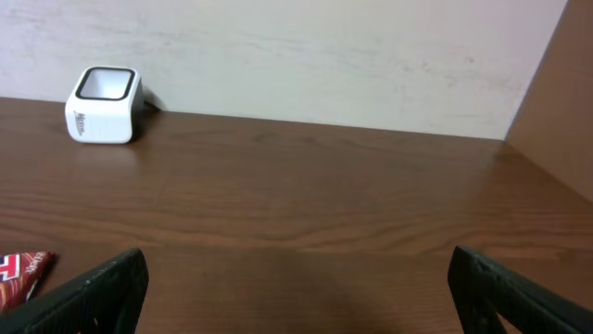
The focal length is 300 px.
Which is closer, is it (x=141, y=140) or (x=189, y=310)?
(x=189, y=310)

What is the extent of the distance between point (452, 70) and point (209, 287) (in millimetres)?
545

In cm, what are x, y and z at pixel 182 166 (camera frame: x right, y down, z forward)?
(-15.3, 0.1, 41.6)

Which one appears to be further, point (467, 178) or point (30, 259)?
point (467, 178)

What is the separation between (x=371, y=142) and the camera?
543 mm

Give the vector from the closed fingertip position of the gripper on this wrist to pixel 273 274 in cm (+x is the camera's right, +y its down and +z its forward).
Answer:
(-1.8, 6.6, 18.4)

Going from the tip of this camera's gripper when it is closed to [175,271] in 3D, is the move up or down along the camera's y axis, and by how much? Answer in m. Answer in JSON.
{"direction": "down", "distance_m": 0.060}

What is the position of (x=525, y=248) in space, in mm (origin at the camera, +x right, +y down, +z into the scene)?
(269, 95, 345)

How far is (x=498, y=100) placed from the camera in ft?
1.906

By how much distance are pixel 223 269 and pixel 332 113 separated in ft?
1.277

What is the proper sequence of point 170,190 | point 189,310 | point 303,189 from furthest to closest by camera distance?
point 303,189 > point 170,190 > point 189,310

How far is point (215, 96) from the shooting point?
0.559 metres

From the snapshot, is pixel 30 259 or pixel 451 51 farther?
pixel 451 51

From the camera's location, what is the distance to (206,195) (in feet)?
1.205

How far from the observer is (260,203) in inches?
14.33

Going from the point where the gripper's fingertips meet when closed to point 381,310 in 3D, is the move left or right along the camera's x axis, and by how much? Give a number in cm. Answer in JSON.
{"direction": "right", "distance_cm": 7.6}

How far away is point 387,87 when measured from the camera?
1.843ft

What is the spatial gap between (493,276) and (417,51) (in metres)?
0.539

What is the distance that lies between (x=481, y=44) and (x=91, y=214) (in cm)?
64.8

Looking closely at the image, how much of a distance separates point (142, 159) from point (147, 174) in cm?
4.4

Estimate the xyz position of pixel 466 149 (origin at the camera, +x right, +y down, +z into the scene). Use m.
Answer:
(0.324, -0.030, 0.561)

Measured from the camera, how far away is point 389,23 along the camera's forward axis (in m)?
0.508

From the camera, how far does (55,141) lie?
0.436 m

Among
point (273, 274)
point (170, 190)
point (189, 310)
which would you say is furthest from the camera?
point (170, 190)

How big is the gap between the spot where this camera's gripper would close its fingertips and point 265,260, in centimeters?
20.7

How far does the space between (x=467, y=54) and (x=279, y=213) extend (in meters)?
0.457

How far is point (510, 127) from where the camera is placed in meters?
0.606
